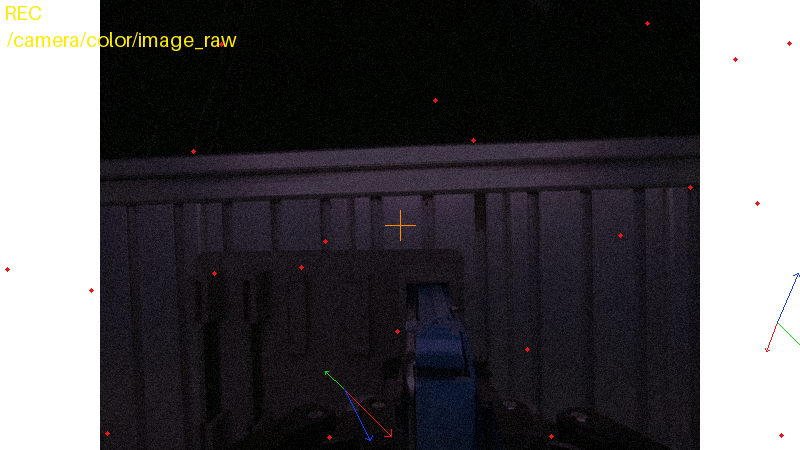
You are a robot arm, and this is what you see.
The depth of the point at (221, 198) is 29.1 cm.
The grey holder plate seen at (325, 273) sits 28.0 cm from the camera.
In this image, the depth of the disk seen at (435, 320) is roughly 16.8 cm.
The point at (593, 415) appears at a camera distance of 10.6 cm.
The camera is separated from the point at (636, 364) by 28.0 cm.
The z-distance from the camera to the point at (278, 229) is 29.2 cm.
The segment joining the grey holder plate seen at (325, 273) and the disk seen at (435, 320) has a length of 13.3 cm.
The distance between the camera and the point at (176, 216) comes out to 29.4 cm.
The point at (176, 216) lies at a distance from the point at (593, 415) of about 30.7 cm.
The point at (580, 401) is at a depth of 28.3 cm.
